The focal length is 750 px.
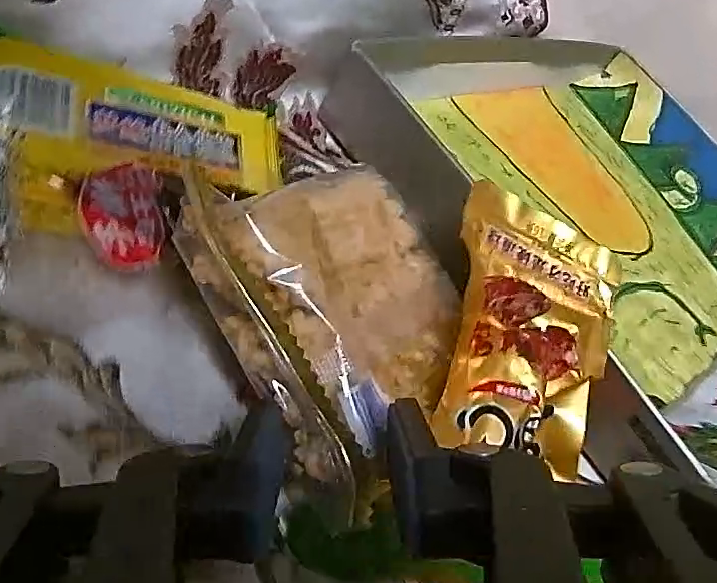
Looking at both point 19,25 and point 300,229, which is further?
point 19,25

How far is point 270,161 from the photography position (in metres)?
0.23

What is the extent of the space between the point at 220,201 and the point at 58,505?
0.09m

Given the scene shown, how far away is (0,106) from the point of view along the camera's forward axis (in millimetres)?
171

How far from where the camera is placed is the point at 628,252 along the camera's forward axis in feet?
1.14

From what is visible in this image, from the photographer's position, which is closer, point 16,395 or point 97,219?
point 16,395

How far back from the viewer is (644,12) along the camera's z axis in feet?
1.46

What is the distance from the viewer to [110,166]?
192 millimetres

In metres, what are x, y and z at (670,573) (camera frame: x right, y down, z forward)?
(0.032, 0.029, 0.068)

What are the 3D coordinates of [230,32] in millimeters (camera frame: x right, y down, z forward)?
(-46, -93, 256)

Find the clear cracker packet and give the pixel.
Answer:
[326,279]

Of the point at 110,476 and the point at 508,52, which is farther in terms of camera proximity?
the point at 508,52

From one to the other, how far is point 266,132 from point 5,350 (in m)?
0.12

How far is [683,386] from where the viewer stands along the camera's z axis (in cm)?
30.2

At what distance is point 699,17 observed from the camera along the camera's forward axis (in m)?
0.45

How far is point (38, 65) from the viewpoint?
0.595 ft

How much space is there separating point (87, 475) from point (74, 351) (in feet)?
0.10

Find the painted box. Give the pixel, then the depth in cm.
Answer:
(626, 191), 38.8 cm
